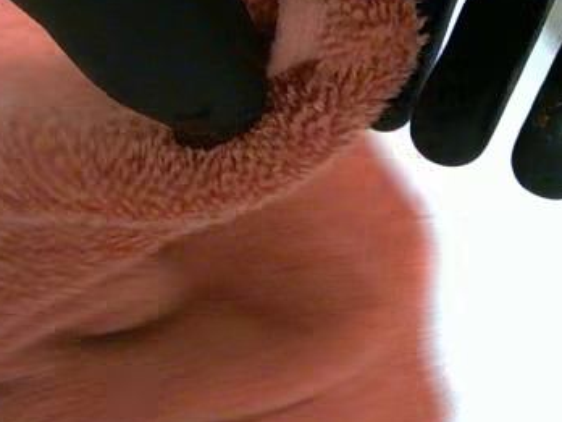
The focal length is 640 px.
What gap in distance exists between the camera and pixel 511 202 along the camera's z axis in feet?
1.339

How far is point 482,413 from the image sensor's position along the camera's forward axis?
0.303 m

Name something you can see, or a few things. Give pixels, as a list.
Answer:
- towel (92, 280)

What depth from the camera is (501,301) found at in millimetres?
352

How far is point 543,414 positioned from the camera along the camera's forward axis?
32.7 cm

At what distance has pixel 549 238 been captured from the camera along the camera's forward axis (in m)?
0.416

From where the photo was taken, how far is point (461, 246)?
0.354 meters
